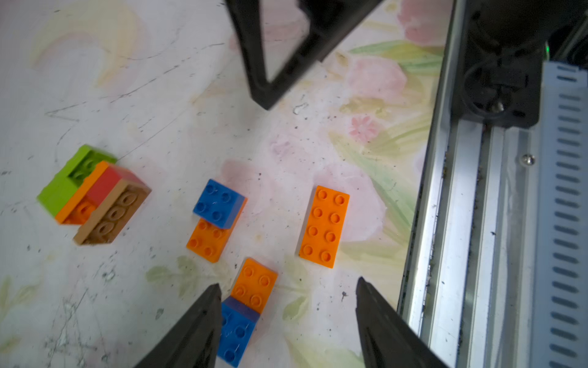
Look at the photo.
Prompt: What is the direct line distance between point x=490, y=327 and the orange brick at x=208, y=240 in cm? Return JSON.
Response: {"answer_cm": 24.9}

Prompt: What is the distance between the camera and the orange brick at x=208, y=240 in cm? Return JSON.
Response: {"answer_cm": 19.5}

Prompt: I'd like to know which is nearer the camera: point x=68, y=171 or point x=181, y=23. Return JSON.
Response: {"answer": "point x=68, y=171"}

Prompt: Let me know the depth of point x=490, y=327. [cm] Return JSON.
Response: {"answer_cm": 16.8}

